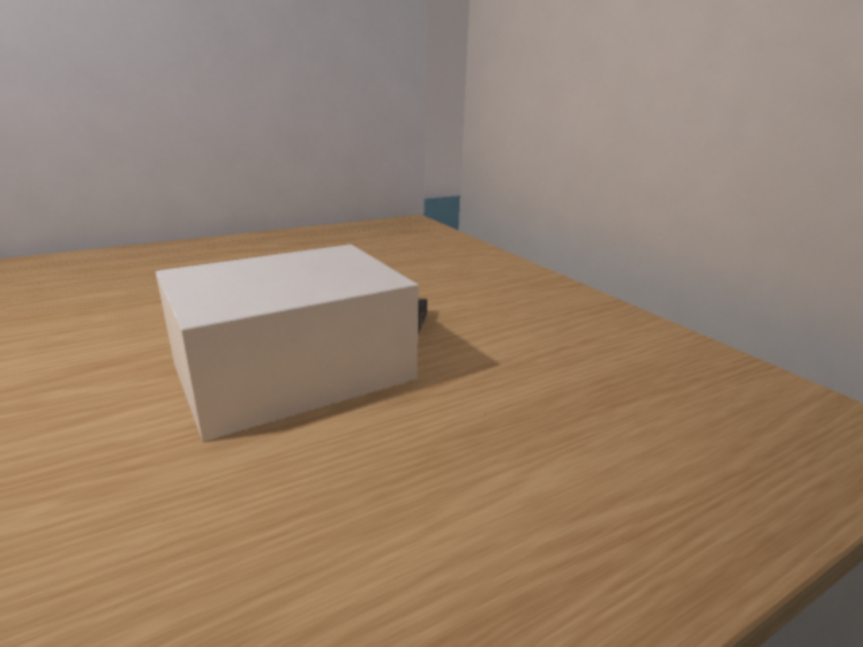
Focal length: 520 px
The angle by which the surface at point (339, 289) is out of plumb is 90°.
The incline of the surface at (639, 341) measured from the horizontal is 0°.
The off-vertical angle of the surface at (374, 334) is 0°.
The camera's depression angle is 25°.
